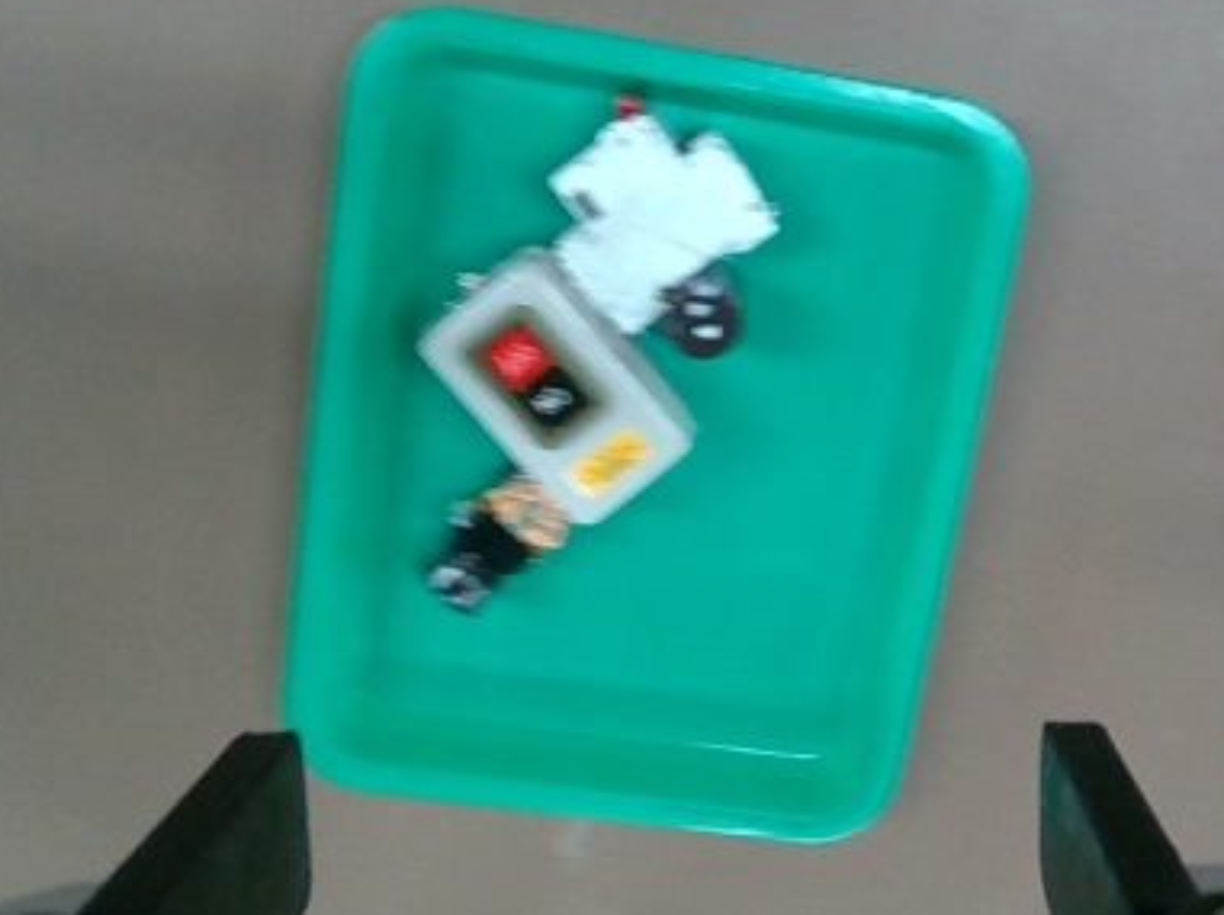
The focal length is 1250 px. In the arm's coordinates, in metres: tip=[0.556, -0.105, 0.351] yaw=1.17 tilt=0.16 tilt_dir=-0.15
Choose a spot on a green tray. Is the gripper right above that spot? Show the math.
Green tray: pixel (708, 666)
Where the gripper would land: (697, 246)
Gap right in the picture ≈ -0.001 m
Gap up in the picture ≈ -0.196 m
Picture right, in the arm's axes = (cos(yaw), sin(yaw)) = (cos(1.17), sin(1.17)) = (0.390, 0.921)
Picture up, in the arm's axes = (-sin(yaw), cos(yaw)) = (-0.921, 0.390)
Move = gap right · picture right + gap up · picture up = -0.001 · (0.390, 0.921) + (-0.196) · (-0.921, 0.390) = (0.180, -0.077) m
Goal = tip + move = (0.556, -0.105) + (0.180, -0.077) = (0.736, -0.182) m
Distance to move = √(0.180² + (-0.077)²) = 0.196 m
Lined up (within 0.02 m)? 0.196 ≥ 0.02, so no
